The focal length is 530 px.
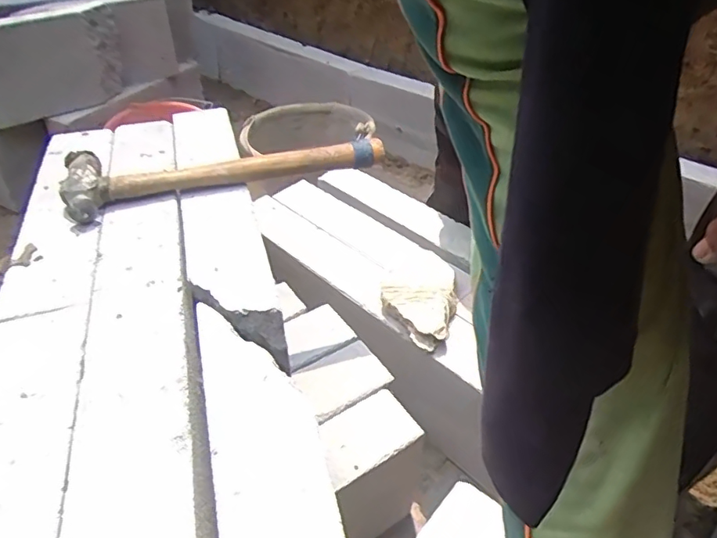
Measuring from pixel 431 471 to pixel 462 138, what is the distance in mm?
611

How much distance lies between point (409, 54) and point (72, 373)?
47.39 inches

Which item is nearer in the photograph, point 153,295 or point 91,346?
point 91,346

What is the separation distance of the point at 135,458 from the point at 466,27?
0.311 meters

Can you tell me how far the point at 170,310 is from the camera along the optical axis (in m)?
0.444

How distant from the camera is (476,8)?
0.199 meters

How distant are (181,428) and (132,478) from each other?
1.67 inches

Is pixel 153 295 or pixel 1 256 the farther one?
pixel 1 256

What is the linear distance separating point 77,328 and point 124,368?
67 mm

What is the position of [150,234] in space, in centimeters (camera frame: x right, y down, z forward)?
(-20.3, -3.3, 52.0)

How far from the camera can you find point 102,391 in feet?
1.235

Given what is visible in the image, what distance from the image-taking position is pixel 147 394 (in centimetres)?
37.5

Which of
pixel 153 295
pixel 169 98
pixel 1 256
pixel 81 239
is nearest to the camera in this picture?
pixel 153 295

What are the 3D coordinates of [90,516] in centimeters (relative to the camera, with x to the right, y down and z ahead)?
(-15.7, 14.5, 31.1)

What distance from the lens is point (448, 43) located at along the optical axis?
0.215 meters

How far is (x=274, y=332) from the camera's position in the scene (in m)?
0.458

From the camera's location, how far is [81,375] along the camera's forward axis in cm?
39.4

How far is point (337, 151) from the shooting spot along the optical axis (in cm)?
60.6

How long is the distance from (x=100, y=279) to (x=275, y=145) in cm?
77.9

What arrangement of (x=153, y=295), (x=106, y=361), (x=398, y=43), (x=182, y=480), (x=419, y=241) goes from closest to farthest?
1. (x=182, y=480)
2. (x=106, y=361)
3. (x=153, y=295)
4. (x=419, y=241)
5. (x=398, y=43)

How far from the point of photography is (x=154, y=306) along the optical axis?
446 millimetres

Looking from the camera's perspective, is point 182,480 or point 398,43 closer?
point 182,480

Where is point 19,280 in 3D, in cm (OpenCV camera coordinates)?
(-29.7, 1.0, 46.7)
